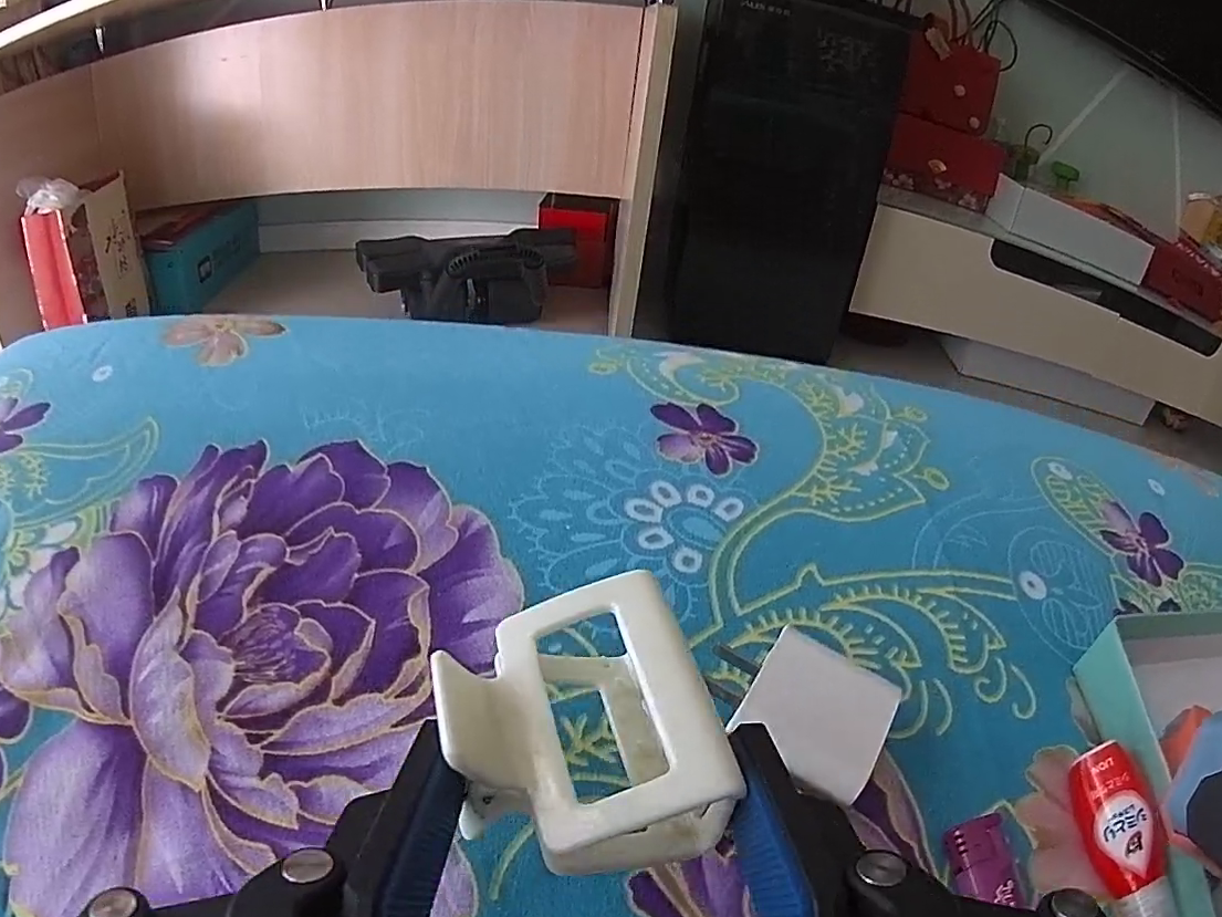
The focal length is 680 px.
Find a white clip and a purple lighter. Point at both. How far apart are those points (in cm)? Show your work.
White clip: at (497, 725), depth ≈ 11.3 cm
Purple lighter: at (982, 864), depth ≈ 15.8 cm
Difference in the image plane ≈ 14.3 cm
Depth difference = 15.8 − 11.3 = 4.5 cm
Distance = √(difference in the image plane² + depth difference²) = √(14.3² + 4.5²) = 15.0 cm
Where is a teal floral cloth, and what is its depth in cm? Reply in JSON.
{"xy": [122, 619], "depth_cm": 19.5}
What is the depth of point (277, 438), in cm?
26.6
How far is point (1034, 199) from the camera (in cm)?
99.1
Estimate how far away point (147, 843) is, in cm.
14.7
